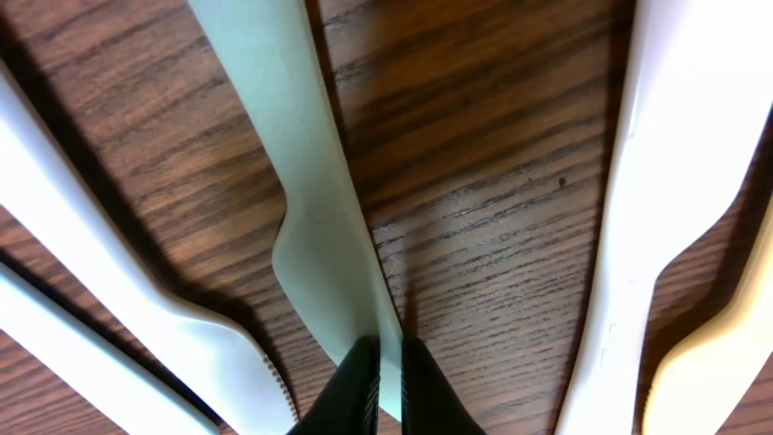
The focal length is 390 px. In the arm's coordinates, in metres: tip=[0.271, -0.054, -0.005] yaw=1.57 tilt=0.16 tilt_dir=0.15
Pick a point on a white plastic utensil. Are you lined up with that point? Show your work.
White plastic utensil: at (698, 80)
Where the gripper would land: (382, 355)
Gap right in the picture ≈ 0.049 m
Gap up in the picture ≈ 0.066 m
Picture right, in the arm's axes = (cos(yaw), sin(yaw)) = (cos(1.57), sin(1.57)) = (0.001, 1.000)
Picture up, in the arm's axes = (-sin(yaw), cos(yaw)) = (-1.000, 0.001)
Move = gap right × picture right + gap up × picture up = 0.049 × (0.001, 1.000) + 0.066 × (-1.000, 0.001) = (-0.066, 0.049) m
Target = tip + move = (0.271, -0.054) + (-0.066, 0.049) = (0.205, -0.005) m
Length of the move = √((-0.066)² + 0.049²) = 0.082 m
Lined up (within 0.02 m)? 0.082 ≥ 0.02, so no
